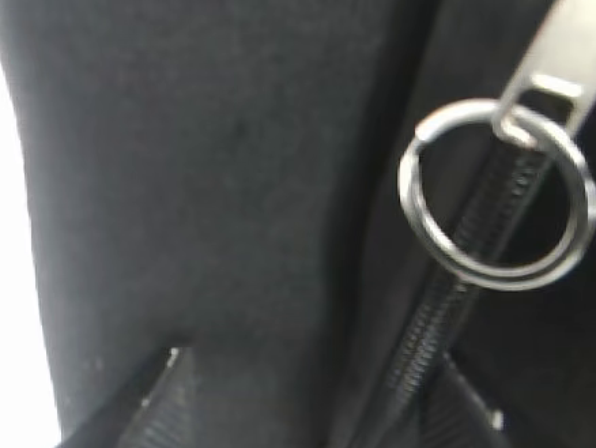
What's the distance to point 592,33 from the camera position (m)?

0.077 m.

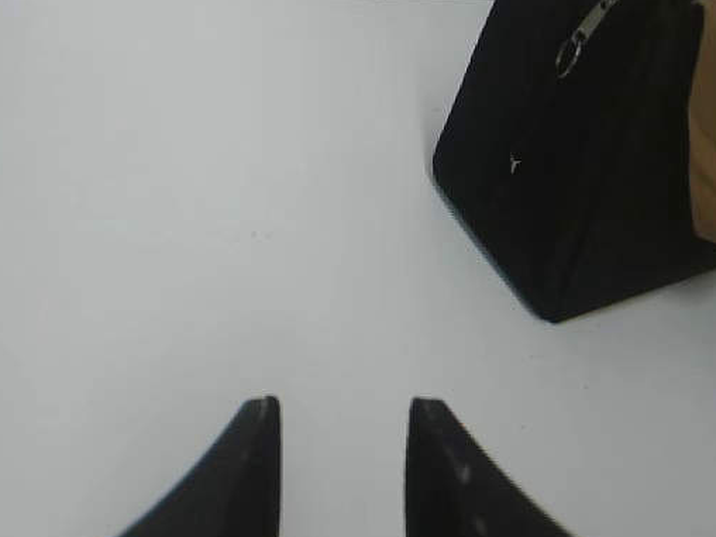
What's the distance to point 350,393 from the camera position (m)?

0.374 m.

